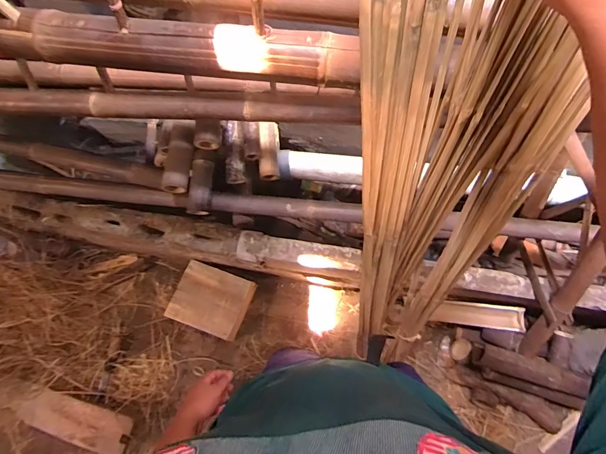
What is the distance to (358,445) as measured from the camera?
0.947 feet

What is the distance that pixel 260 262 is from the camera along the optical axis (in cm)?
139.8

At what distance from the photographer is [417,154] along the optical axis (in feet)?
1.81

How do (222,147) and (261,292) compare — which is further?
(261,292)

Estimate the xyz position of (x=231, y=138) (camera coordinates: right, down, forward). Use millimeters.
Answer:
(-247, -317, 1350)

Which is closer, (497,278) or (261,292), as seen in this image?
(497,278)

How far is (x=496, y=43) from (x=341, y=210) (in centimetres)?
101.8

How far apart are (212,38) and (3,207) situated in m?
1.58

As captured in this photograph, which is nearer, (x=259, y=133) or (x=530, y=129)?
(x=530, y=129)

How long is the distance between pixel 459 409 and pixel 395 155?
1.24 m

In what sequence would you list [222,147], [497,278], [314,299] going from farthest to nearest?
1. [314,299]
2. [222,147]
3. [497,278]

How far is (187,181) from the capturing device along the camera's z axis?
129.1cm

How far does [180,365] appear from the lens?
5.190ft

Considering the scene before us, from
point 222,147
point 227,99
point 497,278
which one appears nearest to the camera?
point 227,99

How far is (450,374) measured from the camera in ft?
4.72

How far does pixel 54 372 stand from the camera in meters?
1.55

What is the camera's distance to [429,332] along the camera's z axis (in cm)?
151.9

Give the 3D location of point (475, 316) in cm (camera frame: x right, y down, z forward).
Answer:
(64.3, 32.4, 140.4)

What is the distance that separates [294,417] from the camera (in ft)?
1.21

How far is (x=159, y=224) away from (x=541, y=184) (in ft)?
4.44

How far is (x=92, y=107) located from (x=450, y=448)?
939 mm

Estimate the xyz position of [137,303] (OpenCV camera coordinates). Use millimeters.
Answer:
(-672, 303, 1679)

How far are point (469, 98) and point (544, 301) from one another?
0.97 metres
